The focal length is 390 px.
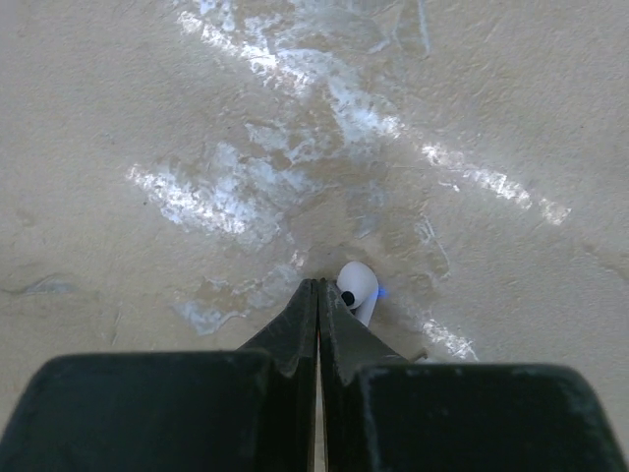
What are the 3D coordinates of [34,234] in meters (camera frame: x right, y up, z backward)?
(-0.124, 0.003, -0.164)

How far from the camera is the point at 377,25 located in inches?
5.25

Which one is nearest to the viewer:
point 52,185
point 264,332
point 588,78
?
point 264,332

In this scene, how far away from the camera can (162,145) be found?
0.150 m

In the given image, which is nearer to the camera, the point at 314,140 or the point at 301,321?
the point at 301,321

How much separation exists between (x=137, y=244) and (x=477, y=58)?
0.147 m

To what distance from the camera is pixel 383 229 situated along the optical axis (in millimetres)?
146

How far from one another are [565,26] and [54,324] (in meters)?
0.232

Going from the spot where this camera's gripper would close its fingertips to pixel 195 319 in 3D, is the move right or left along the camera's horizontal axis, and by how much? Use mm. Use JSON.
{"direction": "left", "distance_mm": 52}

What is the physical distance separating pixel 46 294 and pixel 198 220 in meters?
0.080

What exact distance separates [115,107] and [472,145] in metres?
0.136

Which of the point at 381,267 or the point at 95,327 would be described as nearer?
the point at 381,267

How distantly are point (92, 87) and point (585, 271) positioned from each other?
0.654ft

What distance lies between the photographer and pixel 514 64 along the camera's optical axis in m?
0.130

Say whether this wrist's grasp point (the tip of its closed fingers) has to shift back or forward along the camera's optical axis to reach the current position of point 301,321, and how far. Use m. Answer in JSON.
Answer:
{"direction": "back", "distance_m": 0.050}

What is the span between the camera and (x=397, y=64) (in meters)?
0.135

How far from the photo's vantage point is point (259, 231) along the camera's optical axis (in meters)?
0.152

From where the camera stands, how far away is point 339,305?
112mm

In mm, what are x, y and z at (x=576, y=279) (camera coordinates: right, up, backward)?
(93, -14, -140)

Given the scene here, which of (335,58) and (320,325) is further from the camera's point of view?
(335,58)

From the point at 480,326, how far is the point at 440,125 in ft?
0.253

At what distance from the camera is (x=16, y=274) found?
169 mm

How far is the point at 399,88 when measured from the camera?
0.136 metres

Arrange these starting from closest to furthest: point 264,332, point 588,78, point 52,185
point 264,332, point 588,78, point 52,185

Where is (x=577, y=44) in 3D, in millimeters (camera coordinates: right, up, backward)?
(85, 66, -127)

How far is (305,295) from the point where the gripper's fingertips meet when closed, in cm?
2.6

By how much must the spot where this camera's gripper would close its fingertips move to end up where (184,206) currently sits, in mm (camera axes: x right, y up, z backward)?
(-54, 32, -4)
